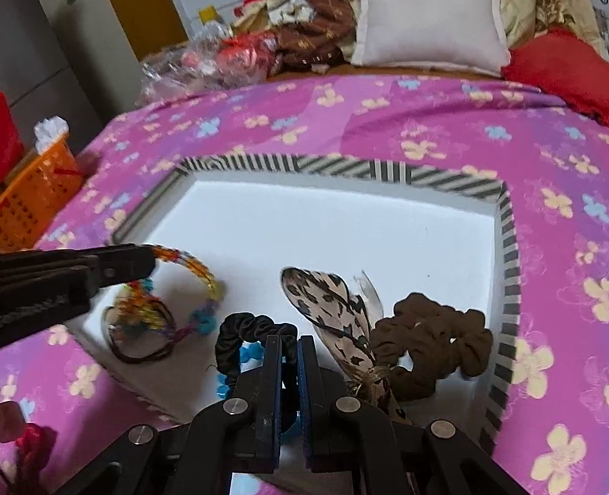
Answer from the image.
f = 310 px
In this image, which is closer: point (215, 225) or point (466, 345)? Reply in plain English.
Should be point (466, 345).
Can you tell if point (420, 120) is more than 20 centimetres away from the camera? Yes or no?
Yes.
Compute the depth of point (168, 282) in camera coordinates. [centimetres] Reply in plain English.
Roughly 24.5 centimetres.
